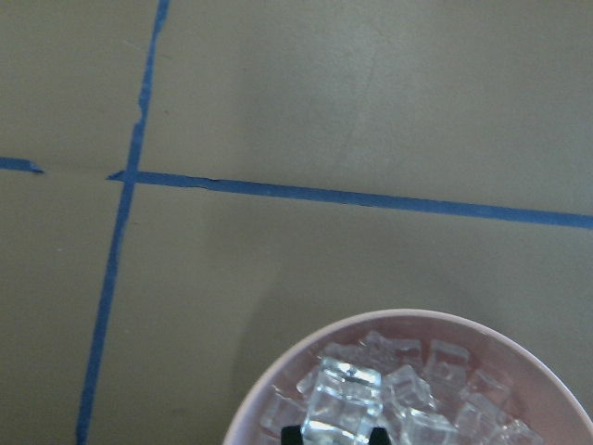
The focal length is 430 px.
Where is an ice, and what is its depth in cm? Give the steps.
Pixel: (345, 403)
Opposite edges: (311, 398), (377, 417)
Size in the image = √((377 - 311)² + (417 - 398)²) = 69 px
Real size ≈ 4.2 cm
Depth = focal length × real size / size in the image = 430 × 4.2 / 69 = 26.2 cm
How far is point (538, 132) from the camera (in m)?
0.344
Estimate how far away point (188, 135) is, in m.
0.355
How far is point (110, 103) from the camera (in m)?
0.363
